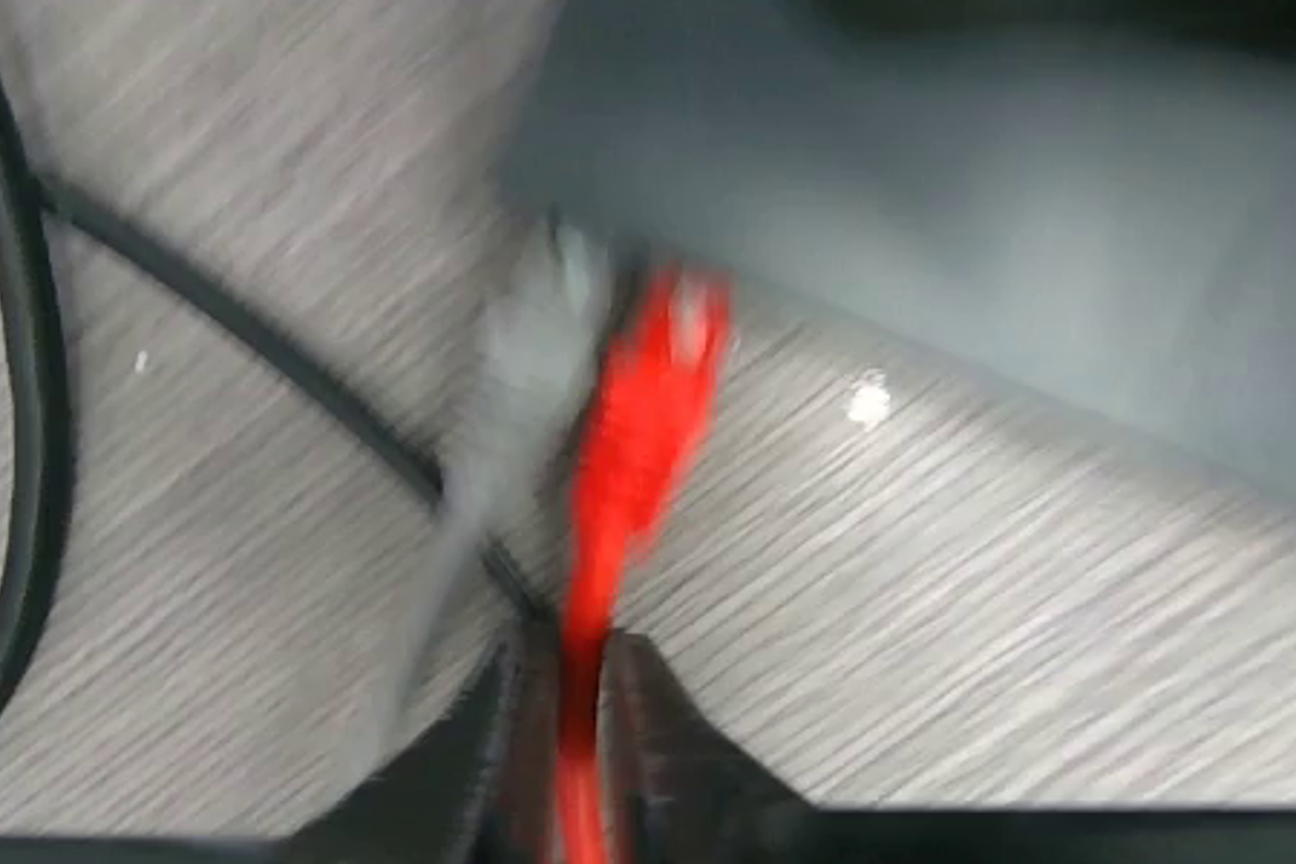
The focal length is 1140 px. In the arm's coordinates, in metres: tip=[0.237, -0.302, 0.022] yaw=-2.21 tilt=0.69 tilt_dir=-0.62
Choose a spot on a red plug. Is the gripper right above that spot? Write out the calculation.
Red plug: pixel (655, 381)
Going straight down, the gripper lands at: (579, 657)
Error right in the image: about 0.010 m
Error up in the image: about 0.037 m
Image right, in the arm's axes = (cos(yaw), sin(yaw)) = (cos(-2.21), sin(-2.21)) = (-0.597, -0.803)
Image up, in the arm's axes = (-sin(yaw), cos(yaw)) = (0.803, -0.597)
Move = error right * image right + error up * image up = 0.010 * (-0.597, -0.803) + 0.037 * (0.803, -0.597) = (0.024, -0.030) m
Goal = tip + move = (0.237, -0.302) + (0.024, -0.030) = (0.261, -0.332) m
Length of the move = sqrt(0.024^2 + (-0.030)^2) = 0.038 m
Lined up (within 0.02 m)? 0.038 >= 0.02, so no
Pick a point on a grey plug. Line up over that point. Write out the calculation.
Grey plug: pixel (522, 355)
Going straight down, the gripper lands at: (579, 657)
Error right in the image: about -0.007 m
Error up in the image: about 0.040 m
Image right, in the arm's axes = (cos(yaw), sin(yaw)) = (cos(-2.21), sin(-2.21)) = (-0.597, -0.803)
Image up, in the arm's axes = (-sin(yaw), cos(yaw)) = (0.803, -0.597)
Move = error right * image right + error up * image up = -0.007 * (-0.597, -0.803) + 0.040 * (0.803, -0.597) = (0.036, -0.018) m
Goal = tip + move = (0.237, -0.302) + (0.036, -0.018) = (0.273, -0.320) m
Length of the move = sqrt(0.036^2 + (-0.018)^2) = 0.040 m
Lined up already (within 0.02 m)? 0.040 >= 0.02, so no
